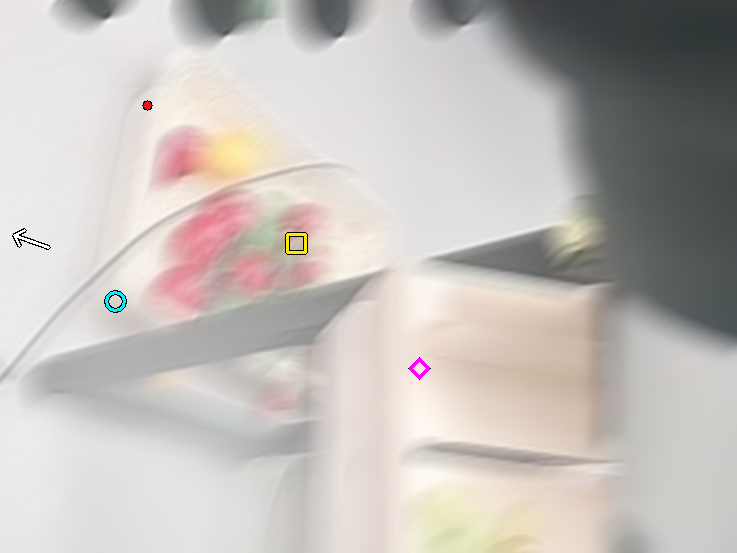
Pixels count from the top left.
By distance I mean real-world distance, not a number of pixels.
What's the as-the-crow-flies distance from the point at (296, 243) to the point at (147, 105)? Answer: Around 24.9 cm.
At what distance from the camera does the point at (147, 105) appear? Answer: Around 98.5 cm.
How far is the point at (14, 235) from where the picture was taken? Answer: Around 80.2 cm.
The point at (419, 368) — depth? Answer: Around 53.2 cm.
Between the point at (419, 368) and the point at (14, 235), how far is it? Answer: Around 47.9 cm.
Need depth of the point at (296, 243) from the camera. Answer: Around 105.5 cm.
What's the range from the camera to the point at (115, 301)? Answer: Around 86.8 cm.
